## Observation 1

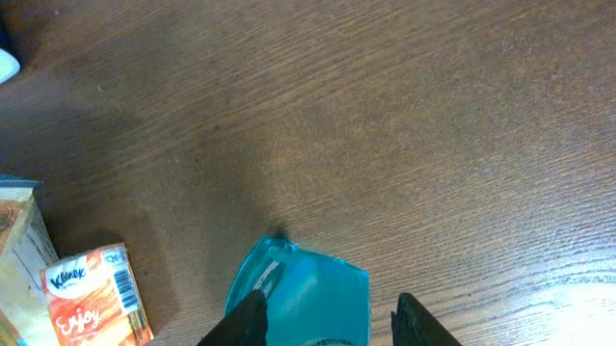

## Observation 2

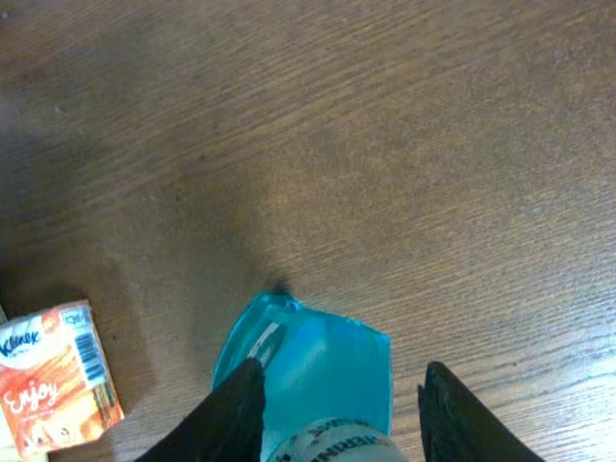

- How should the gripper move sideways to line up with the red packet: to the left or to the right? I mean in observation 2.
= left
